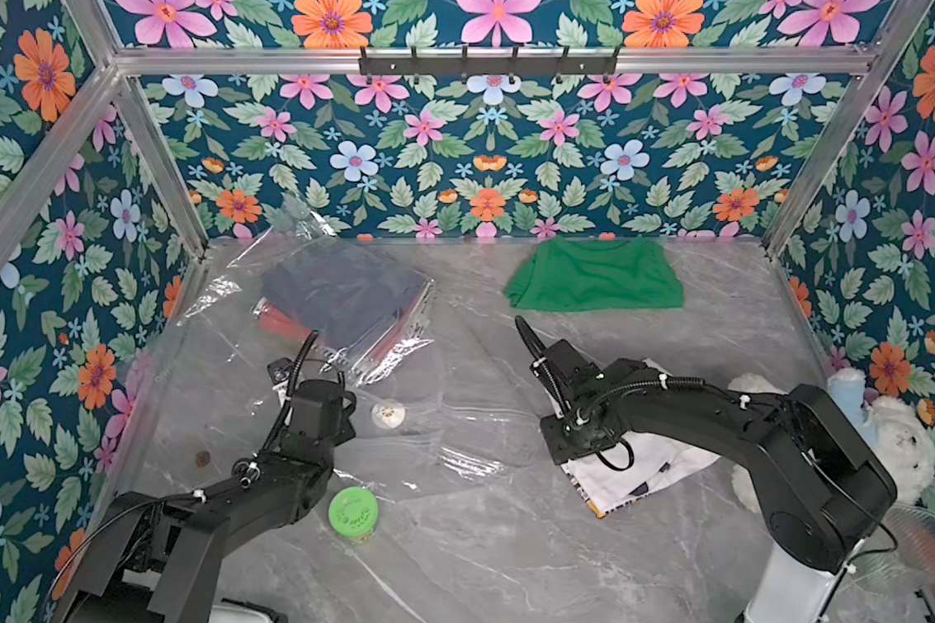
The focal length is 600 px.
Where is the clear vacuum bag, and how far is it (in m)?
(461, 418), 0.903 m
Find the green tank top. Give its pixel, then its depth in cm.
(560, 280), 113.1 cm
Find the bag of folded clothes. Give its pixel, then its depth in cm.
(365, 304), 102.4 cm
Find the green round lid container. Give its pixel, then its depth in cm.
(353, 509), 83.6 cm
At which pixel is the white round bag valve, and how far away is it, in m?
(387, 415), 0.964 m
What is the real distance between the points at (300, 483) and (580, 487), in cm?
43.3
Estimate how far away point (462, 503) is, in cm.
89.0
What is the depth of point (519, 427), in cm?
97.4
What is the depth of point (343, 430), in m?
0.854
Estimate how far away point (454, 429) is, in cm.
97.1
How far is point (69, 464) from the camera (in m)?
0.885
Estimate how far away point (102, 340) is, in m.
0.963
